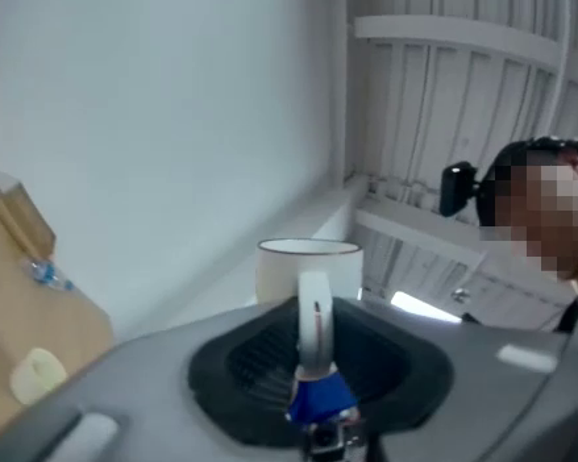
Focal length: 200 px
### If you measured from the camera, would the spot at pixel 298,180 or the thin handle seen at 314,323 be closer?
The thin handle seen at 314,323.

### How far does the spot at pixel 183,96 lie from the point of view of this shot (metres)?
0.618 m.

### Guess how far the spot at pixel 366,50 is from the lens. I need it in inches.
43.4 in.

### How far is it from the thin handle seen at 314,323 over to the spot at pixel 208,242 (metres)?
1.030 m.

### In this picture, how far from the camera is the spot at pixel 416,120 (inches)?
50.2 in.

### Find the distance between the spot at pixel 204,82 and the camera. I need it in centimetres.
64.1 cm.

